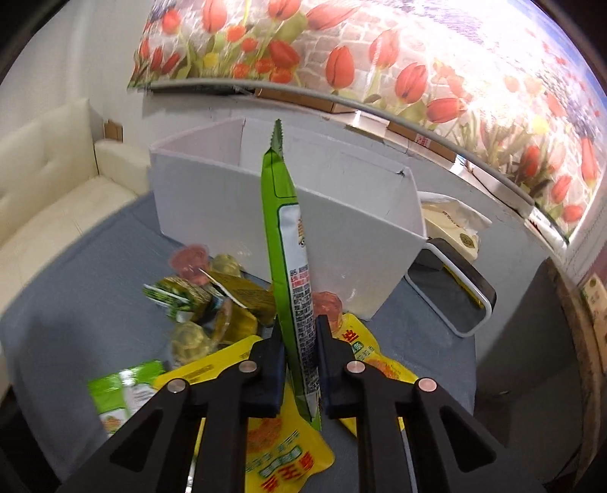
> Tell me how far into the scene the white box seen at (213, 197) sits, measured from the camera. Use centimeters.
20.5 centimeters.
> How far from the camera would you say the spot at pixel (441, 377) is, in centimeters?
20.3 centimeters.
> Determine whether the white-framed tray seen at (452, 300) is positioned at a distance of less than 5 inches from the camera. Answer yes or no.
No.
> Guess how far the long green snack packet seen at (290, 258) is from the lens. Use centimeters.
9.0 centimeters.
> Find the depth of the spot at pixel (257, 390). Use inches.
2.8 inches.
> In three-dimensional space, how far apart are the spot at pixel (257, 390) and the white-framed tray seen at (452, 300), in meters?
0.319 meters.
